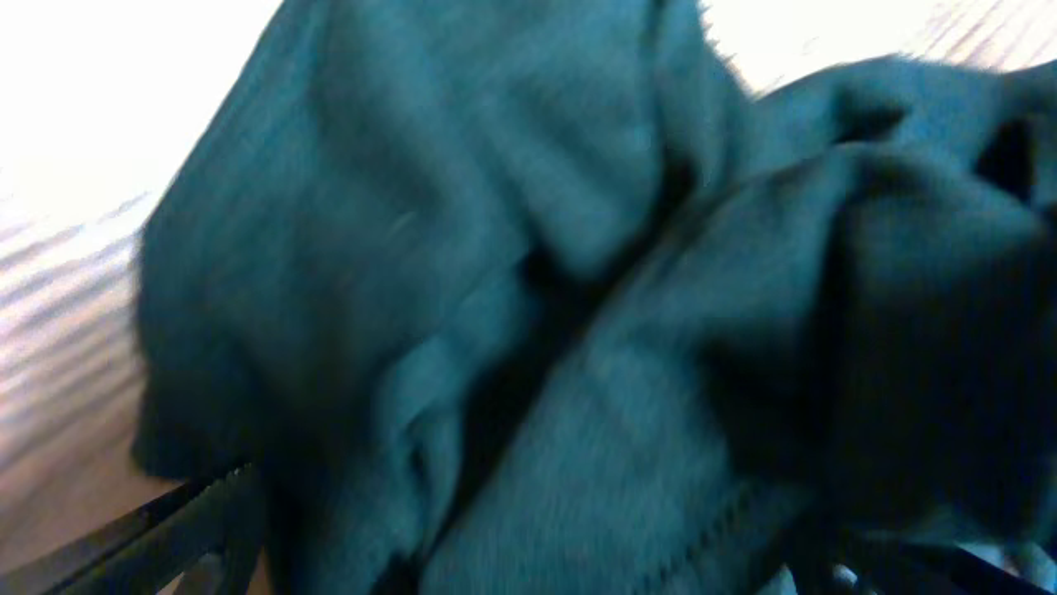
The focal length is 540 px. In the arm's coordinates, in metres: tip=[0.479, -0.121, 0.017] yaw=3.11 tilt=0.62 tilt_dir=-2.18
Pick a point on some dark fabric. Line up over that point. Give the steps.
Dark fabric: at (545, 314)
Going straight down, the gripper lands at: (514, 479)
Error right in the image ≈ 0.012 m
Error up in the image ≈ 0.032 m
Image right, in the arm's axes = (cos(yaw), sin(yaw)) = (cos(3.11), sin(3.11)) = (-1.000, 0.032)
Image up, in the arm's axes = (-sin(yaw), cos(yaw)) = (-0.032, -1.000)
Move = error right × image right + error up × image up = 0.012 × (-1.000, 0.032) + 0.032 × (-0.032, -1.000) = (-0.013, -0.032) m
Target = tip + move = (0.479, -0.121) + (-0.013, -0.032) = (0.466, -0.153) m
Length of the move = √((-0.013)² + (-0.032)²) = 0.035 m
Lined up already (within 0.02 m)? 0.035 ≥ 0.02, so no
